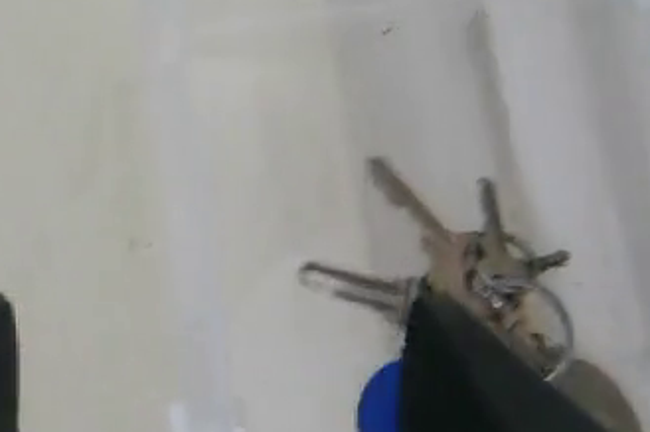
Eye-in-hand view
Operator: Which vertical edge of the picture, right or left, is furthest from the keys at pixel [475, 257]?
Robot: Left
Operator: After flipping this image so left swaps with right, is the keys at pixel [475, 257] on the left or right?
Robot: Left
